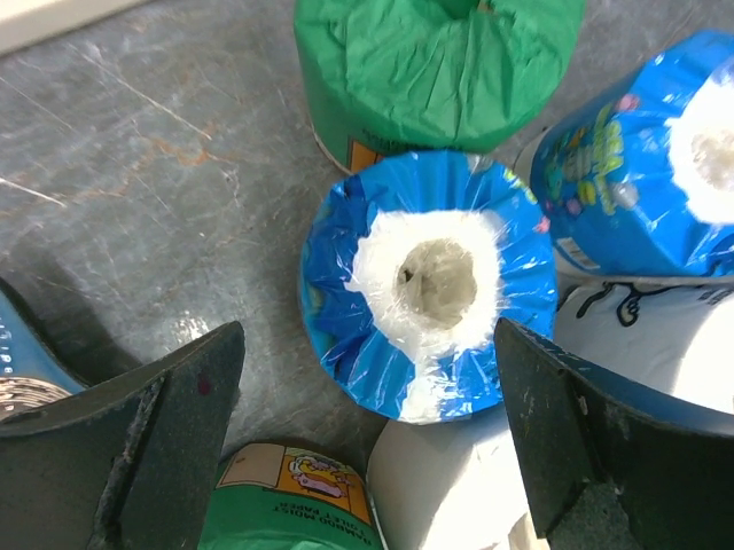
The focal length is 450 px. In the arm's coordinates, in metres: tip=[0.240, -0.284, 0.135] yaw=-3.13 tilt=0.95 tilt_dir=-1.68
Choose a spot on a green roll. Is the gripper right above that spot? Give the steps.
Green roll: at (404, 75)
Spot straight below the gripper: (361, 329)
Offset right in the picture ≈ 0.013 m
Offset up in the picture ≈ 0.092 m
Picture right, in the arm's axes = (cos(yaw), sin(yaw)) = (cos(-3.13), sin(-3.13)) = (-1.000, -0.012)
Picture up, in the arm's axes = (-sin(yaw), cos(yaw)) = (0.012, -1.000)
Move = offset right × picture right + offset up × picture up = 0.013 × (-1.000, -0.012) + 0.092 × (0.012, -1.000) = (-0.012, -0.092) m
Goal = tip + move = (0.240, -0.284) + (-0.012, -0.092) = (0.228, -0.376) m
Distance to move = √((-0.012)² + (-0.092)²) = 0.093 m
Lined up (within 0.02 m)? 0.093 ≥ 0.02, so no
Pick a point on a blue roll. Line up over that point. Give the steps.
Blue roll: at (427, 237)
Spot straight below the gripper: (361, 329)
Offset right in the picture ≈ 0.026 m
Offset up in the picture ≈ 0.036 m
Picture right, in the arm's axes = (cos(yaw), sin(yaw)) = (cos(-3.13), sin(-3.13)) = (-1.000, -0.012)
Picture up, in the arm's axes = (-sin(yaw), cos(yaw)) = (0.012, -1.000)
Move = offset right × picture right + offset up × picture up = 0.026 × (-1.000, -0.012) + 0.036 × (0.012, -1.000) = (-0.026, -0.036) m
Goal = tip + move = (0.240, -0.284) + (-0.026, -0.036) = (0.214, -0.320) m
Distance to move = √((-0.026)² + (-0.036)²) = 0.044 m
Lined up before the move (within 0.02 m)? 0.044 ≥ 0.02, so no
